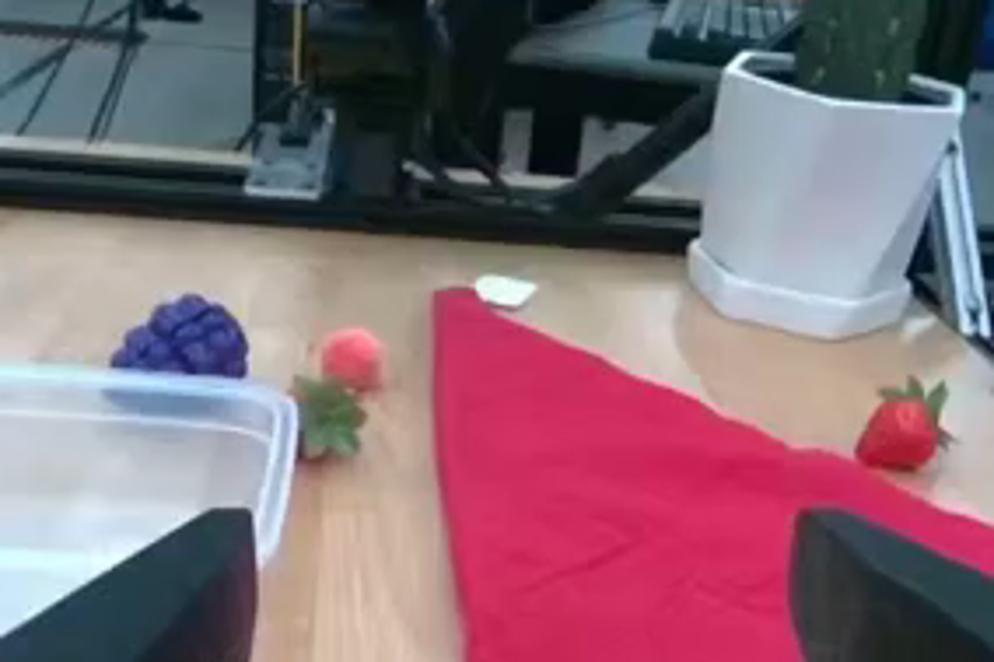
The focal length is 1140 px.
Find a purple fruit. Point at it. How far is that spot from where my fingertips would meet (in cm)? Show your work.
Where the fingertips would meet: at (534, 570), depth ≈ 11.0 cm
Purple fruit: at (190, 341), depth ≈ 47.9 cm
Forward = object depth - fingertip depth = 47.9 - 11.0 = 36.9 cm
Right of the fingertips ≈ -11.1 cm
Down from the fingertips ≈ -3.2 cm
Distance = √(forward² + right² + down²) = √(36.9² + (-11.1)² + (-3.2)²) = 38.7 cm
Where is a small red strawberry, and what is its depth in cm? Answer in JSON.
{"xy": [904, 436], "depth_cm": 50.6}
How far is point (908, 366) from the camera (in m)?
0.624
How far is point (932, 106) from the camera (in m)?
0.616
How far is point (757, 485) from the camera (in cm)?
47.6
